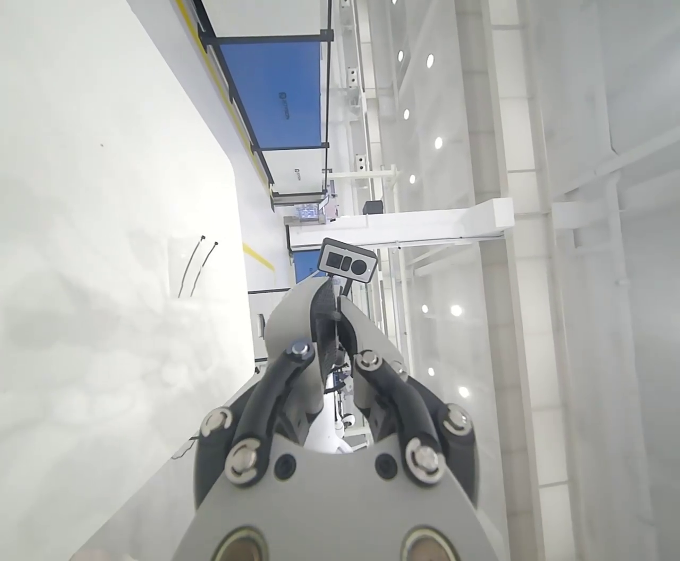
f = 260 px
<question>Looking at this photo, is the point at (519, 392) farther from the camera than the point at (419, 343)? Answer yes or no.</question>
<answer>No</answer>
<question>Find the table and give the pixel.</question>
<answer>(105, 186)</answer>
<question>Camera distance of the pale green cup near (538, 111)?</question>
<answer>No pale green cup in view, so I can't say.</answer>
